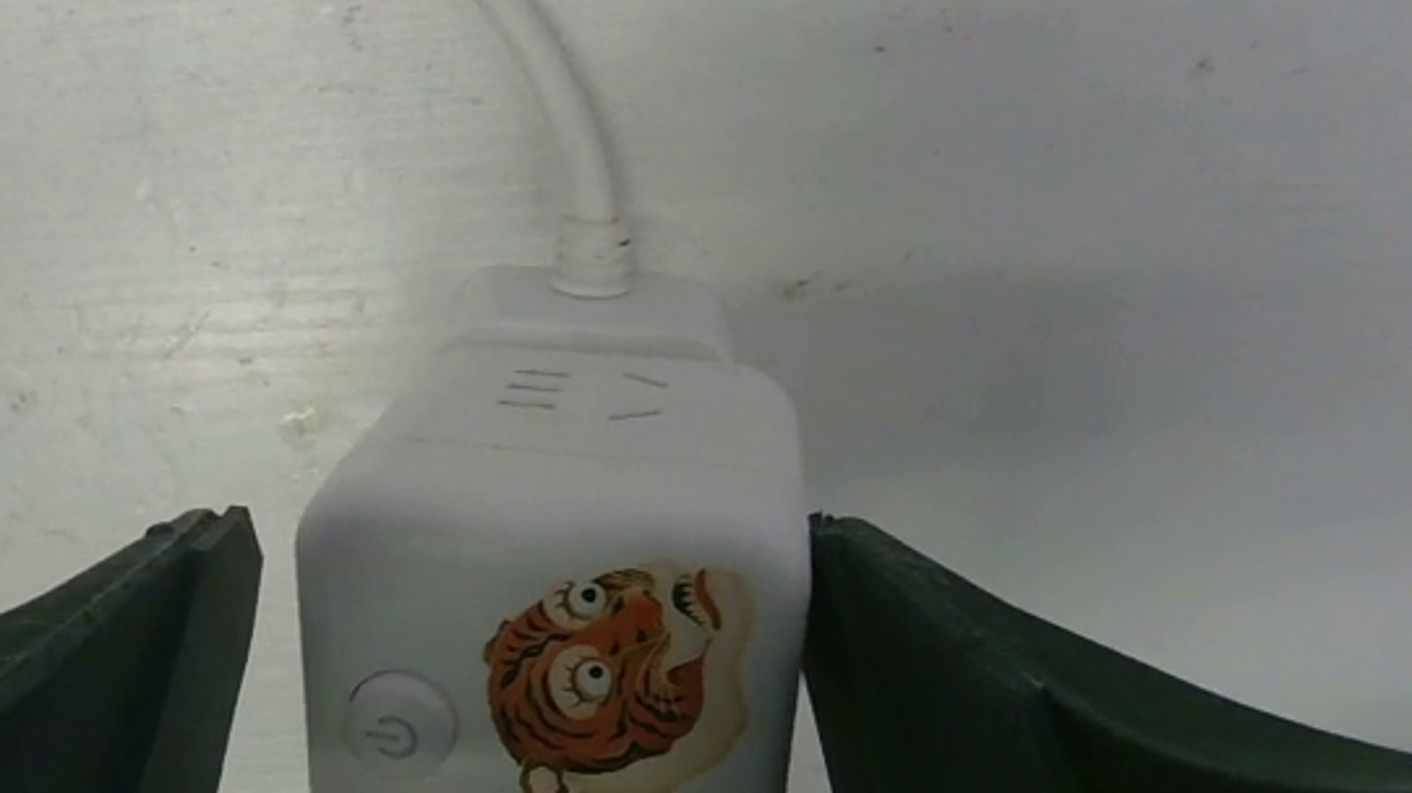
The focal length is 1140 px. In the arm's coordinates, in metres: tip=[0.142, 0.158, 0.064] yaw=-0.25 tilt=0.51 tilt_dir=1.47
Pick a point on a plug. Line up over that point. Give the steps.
Plug: pixel (552, 546)
Going straight down, the gripper lands at: (516, 528)
Error right in the picture ~ 0.007 m
Error up in the picture ~ 0.016 m
Picture right, in the arm's axes = (cos(yaw), sin(yaw)) = (cos(-0.25), sin(-0.25)) = (0.969, -0.247)
Picture up, in the arm's axes = (-sin(yaw), cos(yaw)) = (0.247, 0.969)
Move = error right * picture right + error up * picture up = 0.007 * (0.969, -0.247) + 0.016 * (0.247, 0.969) = (0.011, 0.014) m
Target = tip + move = (0.142, 0.158) + (0.011, 0.014) = (0.153, 0.172) m
Length of the move = sqrt(0.011**2 + 0.014**2) = 0.018 m
Already lined up (within 0.02 m)? 0.018 < 0.02, so yes
